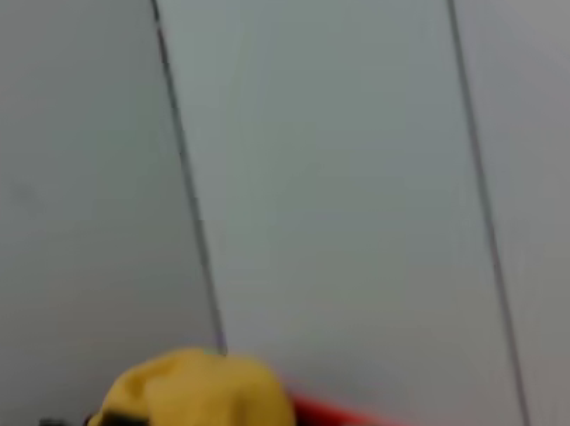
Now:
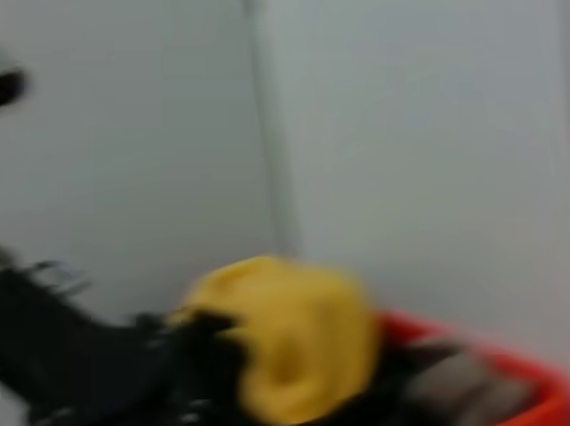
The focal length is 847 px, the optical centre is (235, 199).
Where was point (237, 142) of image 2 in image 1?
[148, 227]
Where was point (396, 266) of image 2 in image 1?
[313, 349]
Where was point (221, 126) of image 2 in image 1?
[129, 212]
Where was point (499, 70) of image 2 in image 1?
[389, 142]
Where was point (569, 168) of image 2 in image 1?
[465, 239]
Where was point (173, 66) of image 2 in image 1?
[75, 153]
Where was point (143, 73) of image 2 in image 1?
[43, 162]
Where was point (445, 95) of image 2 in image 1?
[342, 170]
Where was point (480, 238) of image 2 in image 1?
[390, 316]
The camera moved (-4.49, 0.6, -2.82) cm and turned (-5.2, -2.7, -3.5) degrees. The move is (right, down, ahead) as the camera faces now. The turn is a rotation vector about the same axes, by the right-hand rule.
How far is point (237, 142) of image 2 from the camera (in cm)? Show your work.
In image 1: (148, 227)
Lens distortion: small
Without the rotation = (148, 227) rotated by (5.2, 2.7, 3.5) degrees = (189, 146)
Disparity in x = 189 − 237 = -48 px
Pixels from centre = 189 − 235 = -46 px
Depth = (focal length × move right − pixels from centre × move ahead) / disparity = (847 × (-4.49) − (-46) × (-2.82)) / (-48) = (-3803.03 − 129.72) / (-48) = -3932.75 / (-48) = 81.9 cm
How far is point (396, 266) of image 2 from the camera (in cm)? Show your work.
In image 1: (313, 349)
Lens distortion: small
Without the rotation = (313, 349) rotated by (5.2, 2.7, 3.5) degrees = (345, 277)
Disparity in x = 345 − 396 = -51 px
Pixels from centre = 345 − 235 = 110 px
Depth = (focal length × move right − pixels from centre × move ahead) / disparity = (847 × (-4.49) − 110 × (-2.82)) / (-51) = (-3803.03 − (-310.2)) / (-51) = -3492.83 / (-51) = 68.5 cm
